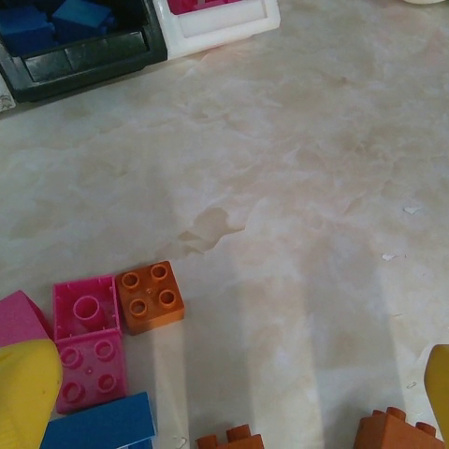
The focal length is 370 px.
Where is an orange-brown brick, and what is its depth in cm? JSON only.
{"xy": [147, 289], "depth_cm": 20.4}
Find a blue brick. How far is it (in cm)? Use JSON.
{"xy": [120, 423], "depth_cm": 16.0}
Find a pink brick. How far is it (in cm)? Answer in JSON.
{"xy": [14, 322], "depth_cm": 17.5}
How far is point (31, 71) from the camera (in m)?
0.25
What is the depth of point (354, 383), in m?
0.21
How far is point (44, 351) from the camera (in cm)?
8.8
